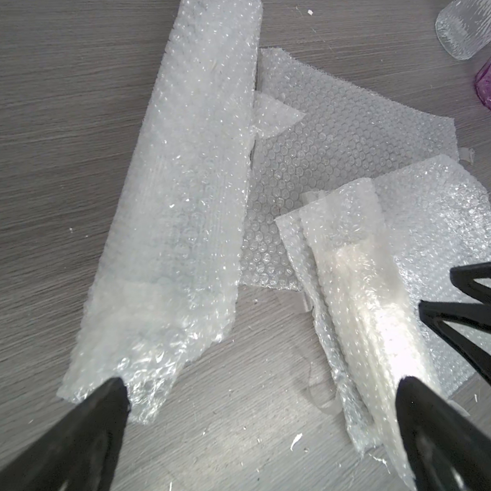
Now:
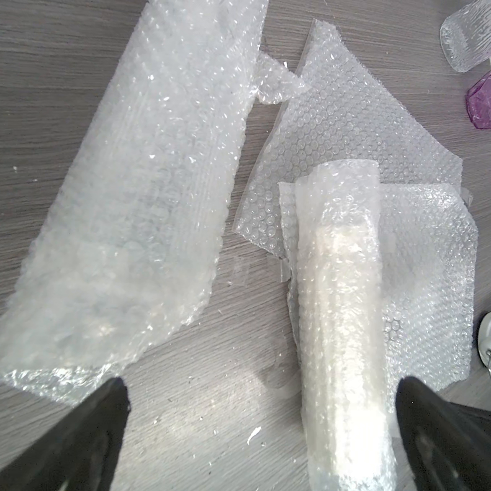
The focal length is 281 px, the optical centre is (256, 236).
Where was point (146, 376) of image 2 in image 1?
[192, 392]
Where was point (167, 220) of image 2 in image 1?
[190, 255]
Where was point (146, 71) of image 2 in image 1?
[161, 138]
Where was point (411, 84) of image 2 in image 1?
[411, 84]
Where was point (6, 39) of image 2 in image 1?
[55, 130]
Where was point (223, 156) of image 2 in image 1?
[232, 192]
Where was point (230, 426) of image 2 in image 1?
[272, 434]
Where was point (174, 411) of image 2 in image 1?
[219, 422]
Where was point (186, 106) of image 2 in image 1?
[195, 159]
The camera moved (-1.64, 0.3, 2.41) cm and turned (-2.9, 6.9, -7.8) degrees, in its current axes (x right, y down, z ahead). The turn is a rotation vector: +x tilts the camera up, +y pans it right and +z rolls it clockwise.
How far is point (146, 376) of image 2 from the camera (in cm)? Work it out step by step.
Same point in image 1: (192, 392)
Lens distortion: small, but non-square pixels can throw off triangulation
Depth by eye ≈ 20.9 cm
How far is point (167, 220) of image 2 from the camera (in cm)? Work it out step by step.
Same point in image 1: (190, 255)
Lens distortion: small
Without the rotation = (190, 255) rotated by (2.9, -6.9, 7.8) degrees = (152, 229)
Shift in x = 152 − 167 = -15 px
Pixels from centre = 152 − 256 = -104 px
Depth = (focal length × move right − pixels from centre × move ahead) ÷ shift = (281 × (-1.64) − (-104) × 2.41) ÷ (-15) = (-460.84 − (-250.64)) ÷ (-15) = -210.2 ÷ (-15) = 14.0 cm
